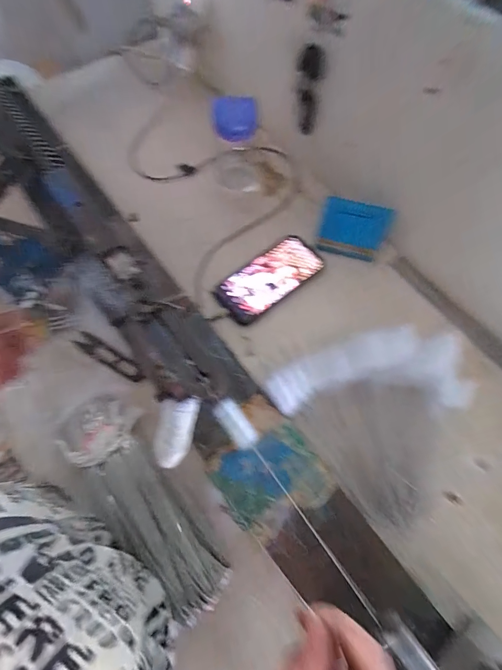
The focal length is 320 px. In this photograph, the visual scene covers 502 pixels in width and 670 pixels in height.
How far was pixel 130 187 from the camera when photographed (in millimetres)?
553

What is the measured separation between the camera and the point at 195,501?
1.196 feet

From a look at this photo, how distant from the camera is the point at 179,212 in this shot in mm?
543

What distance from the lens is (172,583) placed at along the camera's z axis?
320 millimetres

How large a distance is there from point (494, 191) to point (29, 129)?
0.707m

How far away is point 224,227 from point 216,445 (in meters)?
0.350

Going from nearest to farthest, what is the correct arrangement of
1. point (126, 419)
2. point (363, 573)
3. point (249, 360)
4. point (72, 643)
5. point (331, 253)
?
point (72, 643) → point (363, 573) → point (126, 419) → point (249, 360) → point (331, 253)

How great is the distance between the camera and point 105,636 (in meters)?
0.174

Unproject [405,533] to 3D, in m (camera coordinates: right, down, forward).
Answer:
(0.176, 0.226, 0.363)

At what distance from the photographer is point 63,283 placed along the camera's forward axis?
43.0cm

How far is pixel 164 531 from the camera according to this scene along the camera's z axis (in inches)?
13.65

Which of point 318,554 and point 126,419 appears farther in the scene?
point 126,419

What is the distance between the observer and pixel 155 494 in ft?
1.189

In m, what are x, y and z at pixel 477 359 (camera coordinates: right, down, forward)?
(0.293, 0.032, 0.413)

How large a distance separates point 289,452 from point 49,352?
0.350 meters

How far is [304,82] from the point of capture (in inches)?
18.66

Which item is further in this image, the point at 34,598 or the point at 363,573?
the point at 363,573

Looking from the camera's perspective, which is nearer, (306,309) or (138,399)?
(138,399)

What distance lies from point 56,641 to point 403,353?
0.377 m

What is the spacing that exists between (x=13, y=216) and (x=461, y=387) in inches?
25.64

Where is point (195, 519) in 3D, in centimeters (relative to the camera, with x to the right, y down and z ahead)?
(-6.2, 20.6, 35.5)

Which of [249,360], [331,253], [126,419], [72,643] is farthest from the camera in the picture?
[331,253]

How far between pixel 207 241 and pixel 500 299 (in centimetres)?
46.6
